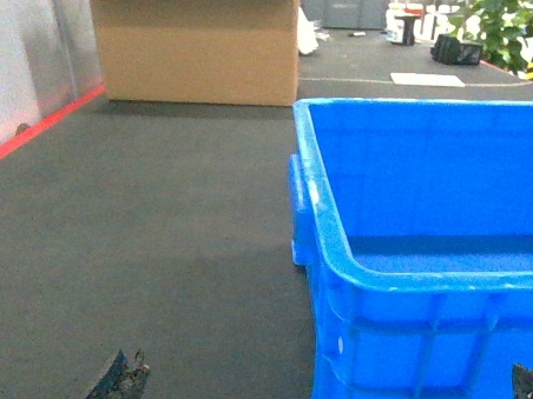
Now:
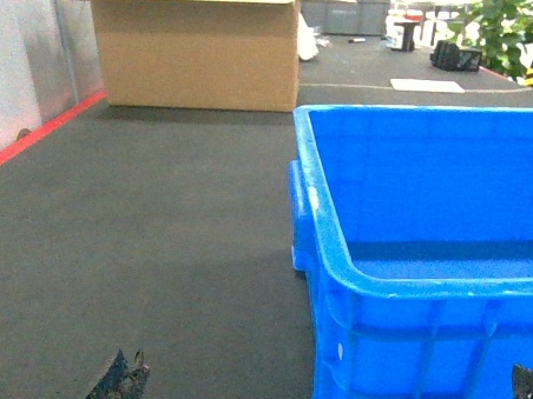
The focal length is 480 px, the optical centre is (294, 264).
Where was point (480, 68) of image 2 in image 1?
[481, 62]
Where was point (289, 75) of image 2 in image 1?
[289, 70]
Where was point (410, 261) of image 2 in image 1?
[411, 256]
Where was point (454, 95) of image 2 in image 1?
[455, 89]
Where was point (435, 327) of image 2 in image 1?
[436, 321]
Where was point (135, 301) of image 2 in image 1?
[134, 296]
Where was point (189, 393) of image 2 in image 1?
[189, 388]
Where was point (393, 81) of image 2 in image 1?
[393, 75]
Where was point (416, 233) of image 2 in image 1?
[417, 227]
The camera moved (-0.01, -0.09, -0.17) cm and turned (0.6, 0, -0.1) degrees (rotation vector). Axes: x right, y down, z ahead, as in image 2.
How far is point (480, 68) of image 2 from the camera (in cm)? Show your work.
In image 1: (481, 62)
Lens distortion: small
Without the rotation = (481, 62) rotated by (-0.6, 0, 0.1) degrees = (481, 68)
Disparity in x = 481 - 480 = 1 px, too small to triangulate
Depth ≈ 180.4 cm
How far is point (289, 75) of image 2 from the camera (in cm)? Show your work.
In image 1: (289, 70)
Lens distortion: small
Without the rotation = (289, 70) rotated by (-0.6, 0, 0.1) degrees = (289, 76)
Disparity in y = 76 - 75 = 1 px, too small to triangulate
Depth ≈ 110.0 cm
